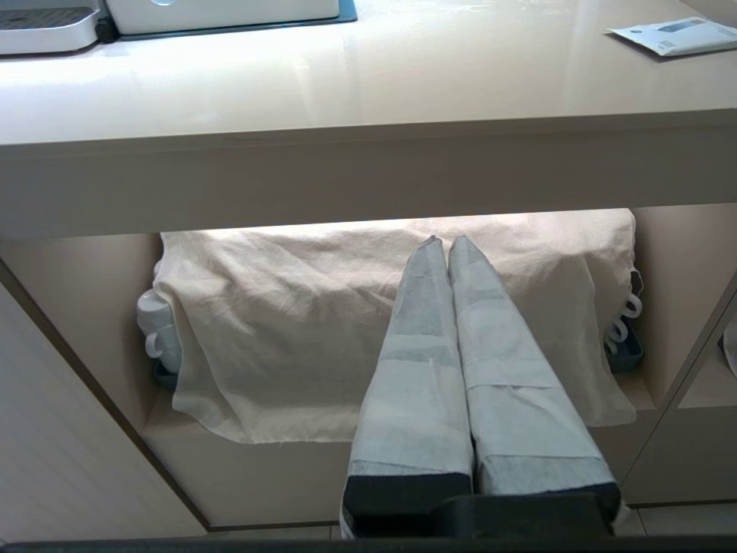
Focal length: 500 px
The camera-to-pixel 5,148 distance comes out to 448 millimeters.
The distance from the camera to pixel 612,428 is 777 millimeters.
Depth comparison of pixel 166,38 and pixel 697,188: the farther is pixel 166,38.
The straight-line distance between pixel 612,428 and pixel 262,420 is 564 millimeters.
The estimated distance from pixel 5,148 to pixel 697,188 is 635 millimeters.
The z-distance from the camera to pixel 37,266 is 594 millimeters.
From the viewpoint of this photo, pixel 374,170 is 453 millimeters away.
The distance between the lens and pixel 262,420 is 788 millimeters.
